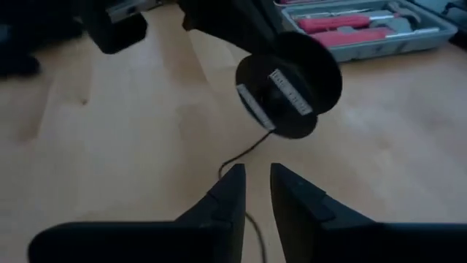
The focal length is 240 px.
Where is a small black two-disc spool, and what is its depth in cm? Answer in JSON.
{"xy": [289, 79], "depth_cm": 14.4}
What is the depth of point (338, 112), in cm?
23.9
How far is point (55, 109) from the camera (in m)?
0.245
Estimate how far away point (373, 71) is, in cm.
28.6
